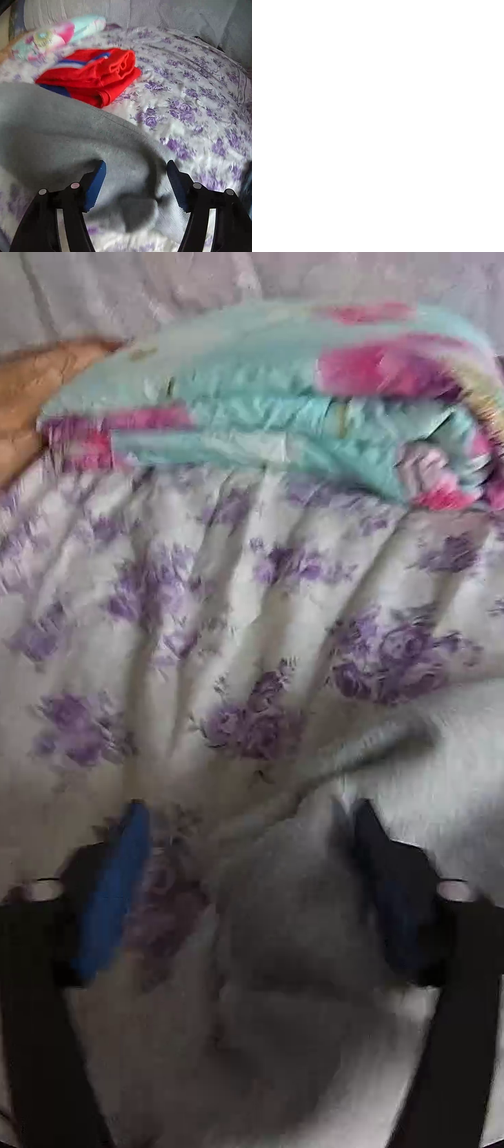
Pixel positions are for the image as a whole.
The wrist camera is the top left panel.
### How far off is the floral bedspread at pixel 194,101 from whoever took this picture?
1: 14.9 centimetres 2: 9.3 centimetres 3: 23.9 centimetres
3

### How far off is point 231,89 from whoever took this picture?
1: 65.1 centimetres 2: 138.4 centimetres 3: 30.6 centimetres
3

### How far off is point 78,91 from whoever took this picture?
1: 9.5 centimetres 2: 86.8 centimetres 3: 19.9 centimetres 4: 41.6 centimetres
3

### How far off is point 185,75 from whoever took this picture?
1: 53.0 centimetres 2: 30.0 centimetres
2

